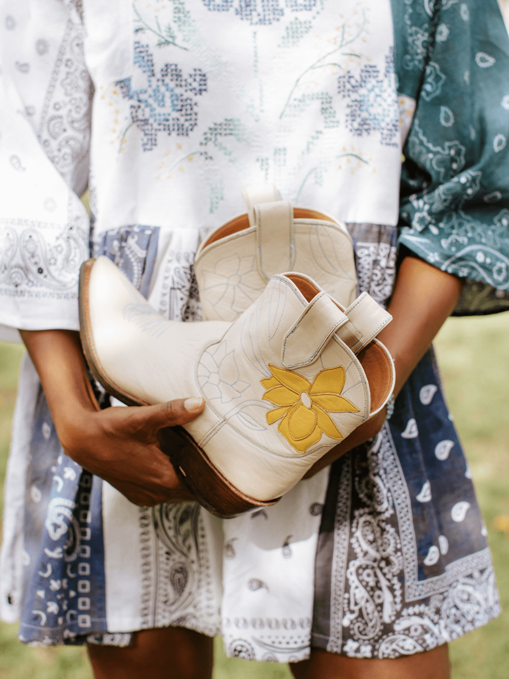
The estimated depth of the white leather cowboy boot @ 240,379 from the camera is 73.7 centimetres.
